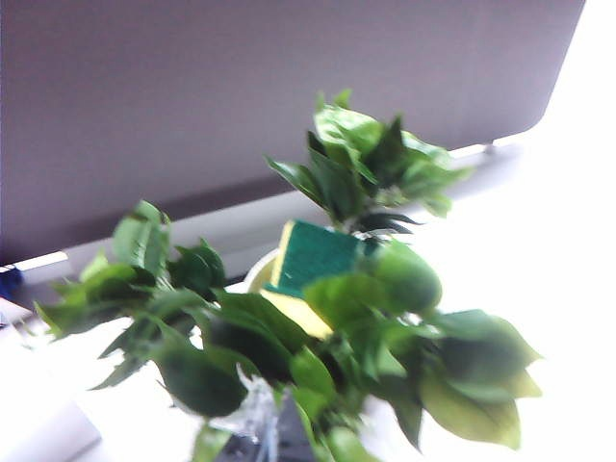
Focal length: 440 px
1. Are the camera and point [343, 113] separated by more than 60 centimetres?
Nope.
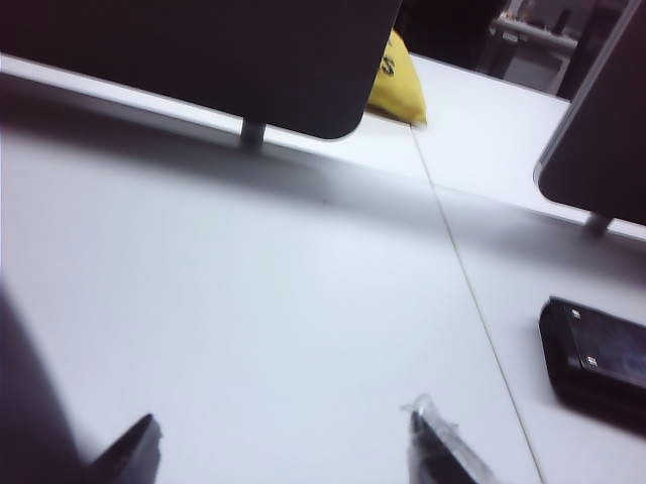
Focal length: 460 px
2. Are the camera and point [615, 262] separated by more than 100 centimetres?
Nope.
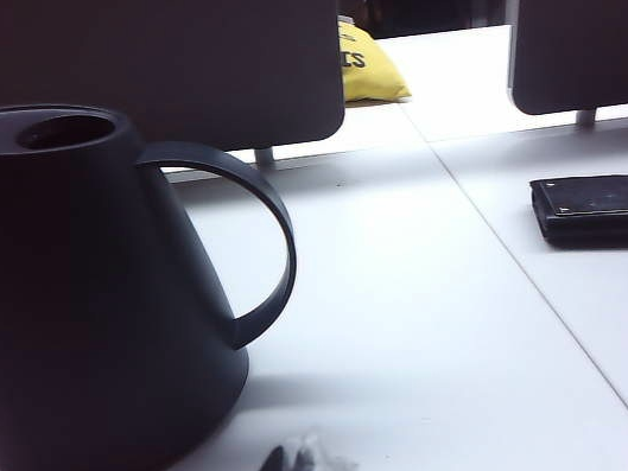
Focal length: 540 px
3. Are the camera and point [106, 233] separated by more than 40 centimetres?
Nope.
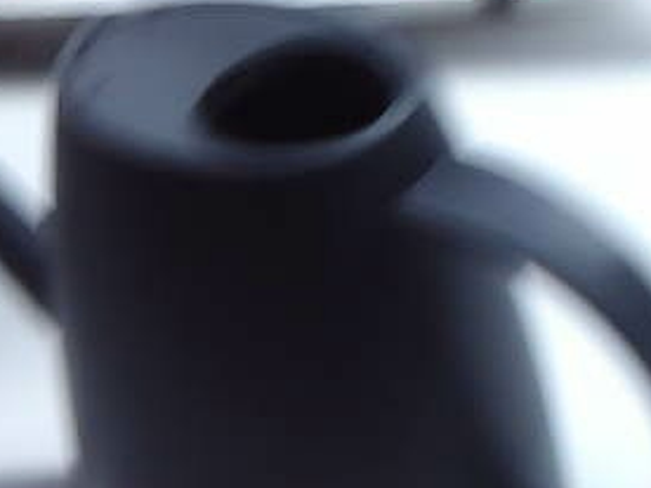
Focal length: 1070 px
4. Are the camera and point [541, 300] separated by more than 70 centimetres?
Nope.
